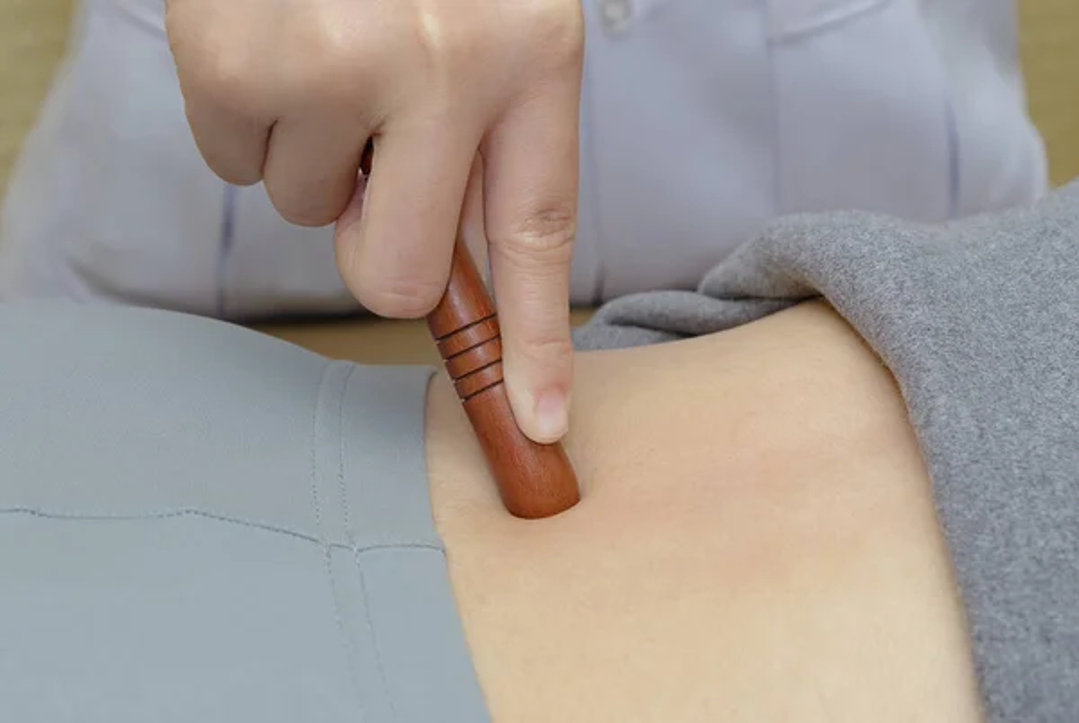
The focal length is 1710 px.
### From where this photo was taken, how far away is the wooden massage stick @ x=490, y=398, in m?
about 0.387 m

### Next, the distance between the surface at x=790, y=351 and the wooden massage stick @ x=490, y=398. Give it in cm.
about 7.8 cm

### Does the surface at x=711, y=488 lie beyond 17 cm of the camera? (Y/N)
Y

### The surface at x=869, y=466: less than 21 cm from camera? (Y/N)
N

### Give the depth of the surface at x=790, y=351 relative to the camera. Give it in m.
about 0.414 m

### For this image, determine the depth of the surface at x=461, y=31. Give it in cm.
about 36.7 cm

